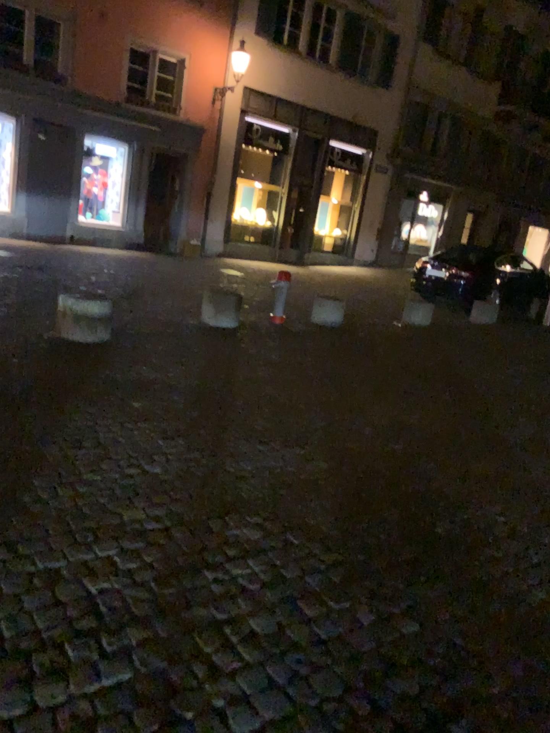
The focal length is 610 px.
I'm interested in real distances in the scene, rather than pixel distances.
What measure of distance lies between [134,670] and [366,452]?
89.2 inches

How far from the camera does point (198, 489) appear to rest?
293 cm

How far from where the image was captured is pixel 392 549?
2.63 m

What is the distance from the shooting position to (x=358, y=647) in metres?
1.96

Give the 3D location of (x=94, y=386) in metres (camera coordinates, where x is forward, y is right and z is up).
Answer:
(4.17, -1.23, -0.19)

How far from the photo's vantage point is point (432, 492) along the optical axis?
3.29 metres

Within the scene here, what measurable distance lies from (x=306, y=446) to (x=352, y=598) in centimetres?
153

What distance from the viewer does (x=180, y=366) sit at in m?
4.97

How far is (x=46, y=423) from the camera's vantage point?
345 centimetres

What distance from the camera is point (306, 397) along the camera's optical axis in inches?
186

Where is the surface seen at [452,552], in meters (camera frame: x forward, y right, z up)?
(2.67, 0.79, -0.86)

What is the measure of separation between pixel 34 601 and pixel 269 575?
0.83m

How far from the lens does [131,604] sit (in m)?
2.02

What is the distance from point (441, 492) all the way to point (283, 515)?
101 centimetres

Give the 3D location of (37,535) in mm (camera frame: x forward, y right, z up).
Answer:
(2346, -916, -685)

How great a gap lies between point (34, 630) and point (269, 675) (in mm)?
730

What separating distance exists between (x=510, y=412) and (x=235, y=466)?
8.87 feet

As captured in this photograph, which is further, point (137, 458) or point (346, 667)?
point (137, 458)

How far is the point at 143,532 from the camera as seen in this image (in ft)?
8.10
